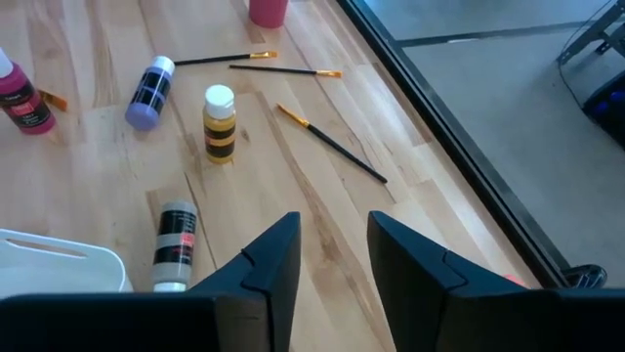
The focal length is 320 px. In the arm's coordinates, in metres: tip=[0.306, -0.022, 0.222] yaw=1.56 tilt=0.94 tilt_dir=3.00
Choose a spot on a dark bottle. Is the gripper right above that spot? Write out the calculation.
Dark bottle: pixel (177, 245)
Where the gripper would land: (279, 321)
Offset right in the picture ≈ -0.100 m
Offset up in the picture ≈ 0.056 m
Picture right, in the arm's axes = (cos(yaw), sin(yaw)) = (cos(1.56), sin(1.56)) = (0.011, 1.000)
Picture up, in the arm's axes = (-sin(yaw), cos(yaw)) = (-1.000, 0.011)
Move = offset right × picture right + offset up × picture up = -0.100 × (0.011, 1.000) + 0.056 × (-1.000, 0.011) = (-0.057, -0.099) m
Target = tip + move = (0.306, -0.022) + (-0.057, -0.099) = (0.249, -0.121) m
Length of the move = √((-0.057)² + (-0.099)²) = 0.114 m
Lined up (within 0.02 m)? 0.114 ≥ 0.02, so no
